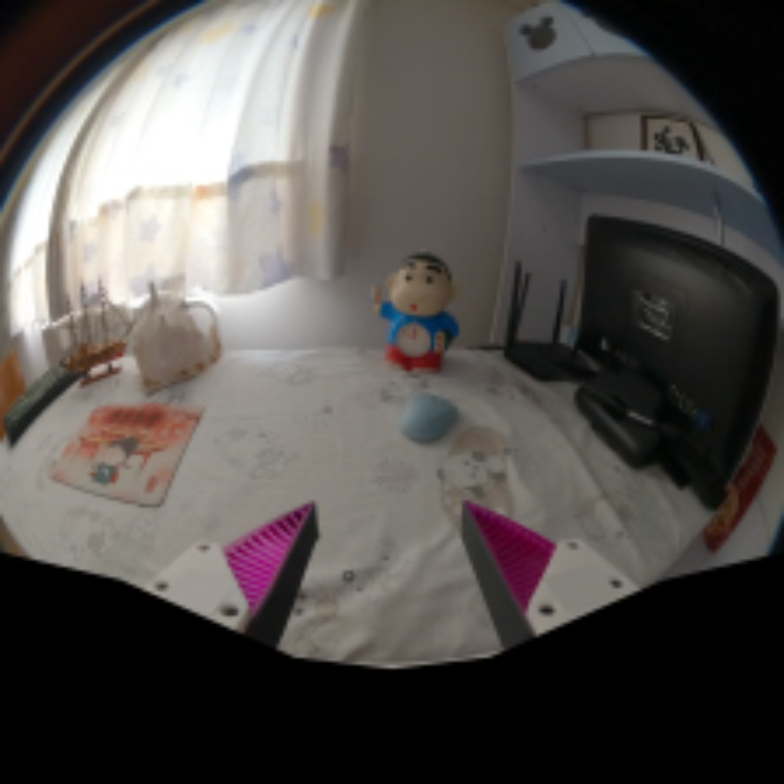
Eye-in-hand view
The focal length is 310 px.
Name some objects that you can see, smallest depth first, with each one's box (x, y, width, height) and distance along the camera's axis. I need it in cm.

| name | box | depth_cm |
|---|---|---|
| light blue object | [399, 392, 59, 52] | 39.6 |
| cartoon boy figurine | [374, 252, 84, 119] | 53.8 |

